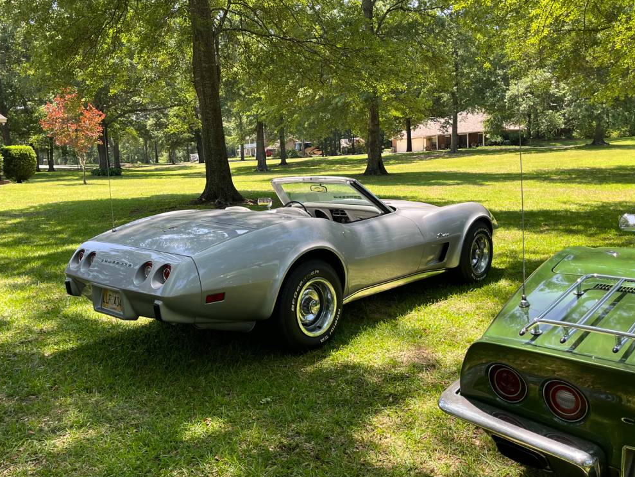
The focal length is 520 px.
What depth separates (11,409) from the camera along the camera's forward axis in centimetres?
311

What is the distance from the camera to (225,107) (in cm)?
3888

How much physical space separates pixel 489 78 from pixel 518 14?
105 feet

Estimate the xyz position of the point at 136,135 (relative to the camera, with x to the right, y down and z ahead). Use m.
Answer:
(-14.91, -8.48, 41.79)

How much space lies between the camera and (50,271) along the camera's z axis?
6.35 meters

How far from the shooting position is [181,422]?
2.96m

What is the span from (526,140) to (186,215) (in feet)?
205

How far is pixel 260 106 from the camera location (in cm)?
2754

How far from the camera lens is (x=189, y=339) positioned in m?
4.16

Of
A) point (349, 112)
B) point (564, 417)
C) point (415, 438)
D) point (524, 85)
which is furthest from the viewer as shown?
point (524, 85)

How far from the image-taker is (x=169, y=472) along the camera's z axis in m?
2.54

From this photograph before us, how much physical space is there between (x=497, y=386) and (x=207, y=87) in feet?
36.1

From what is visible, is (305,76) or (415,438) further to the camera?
(305,76)

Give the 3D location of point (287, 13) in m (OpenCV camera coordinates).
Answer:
(-0.76, -5.73, 12.93)

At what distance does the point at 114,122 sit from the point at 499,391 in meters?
40.2

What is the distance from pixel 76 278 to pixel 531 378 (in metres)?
3.01

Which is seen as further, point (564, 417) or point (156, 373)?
point (156, 373)

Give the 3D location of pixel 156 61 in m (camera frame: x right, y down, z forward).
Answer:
(-5.20, -5.72, 16.32)

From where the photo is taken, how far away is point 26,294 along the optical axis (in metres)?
5.35

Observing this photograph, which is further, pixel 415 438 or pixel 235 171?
pixel 235 171

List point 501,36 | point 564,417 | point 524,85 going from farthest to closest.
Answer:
point 524,85
point 501,36
point 564,417

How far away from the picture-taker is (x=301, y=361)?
12.3 ft

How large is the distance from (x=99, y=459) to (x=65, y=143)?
30.0 m
